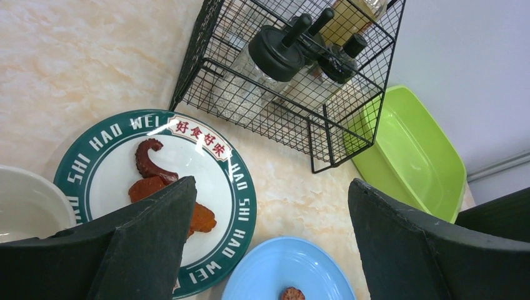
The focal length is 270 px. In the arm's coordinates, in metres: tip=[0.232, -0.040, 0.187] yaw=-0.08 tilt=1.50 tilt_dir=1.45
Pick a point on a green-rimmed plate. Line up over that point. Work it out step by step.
Green-rimmed plate: pixel (100, 169)
Spot straight below the gripper: (169, 254)
Error right in the picture ≈ -0.085 m
Error up in the picture ≈ 0.064 m
Picture right, in the arm's axes = (cos(yaw), sin(yaw)) = (cos(-0.08), sin(-0.08)) = (0.997, -0.080)
Picture up, in the arm's axes = (-sin(yaw), cos(yaw)) = (0.080, 0.997)
Move = error right * picture right + error up * picture up = -0.085 * (0.997, -0.080) + 0.064 * (0.080, 0.997) = (-0.080, 0.071) m
New position = tip + move = (0.232, -0.040) + (-0.080, 0.071) = (0.152, 0.031) m
Distance to move = sqrt((-0.080)^2 + 0.071^2) = 0.107 m
Lined up before moving (within 0.02 m)? 0.107 >= 0.02, so no
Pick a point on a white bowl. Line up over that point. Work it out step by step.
White bowl: pixel (25, 206)
Spot straight below the gripper: (169, 254)
Error right in the picture ≈ -0.115 m
Error up in the picture ≈ 0.001 m
Picture right, in the arm's axes = (cos(yaw), sin(yaw)) = (cos(-0.08), sin(-0.08)) = (0.997, -0.080)
Picture up, in the arm's axes = (-sin(yaw), cos(yaw)) = (0.080, 0.997)
Move = error right * picture right + error up * picture up = -0.115 * (0.997, -0.080) + 0.001 * (0.080, 0.997) = (-0.115, 0.010) m
New position = tip + move = (0.232, -0.040) + (-0.115, 0.010) = (0.117, -0.030) m
Distance to move = sqrt((-0.115)^2 + 0.010^2) = 0.115 m
Lined up before moving (within 0.02 m)? 0.115 >= 0.02, so no
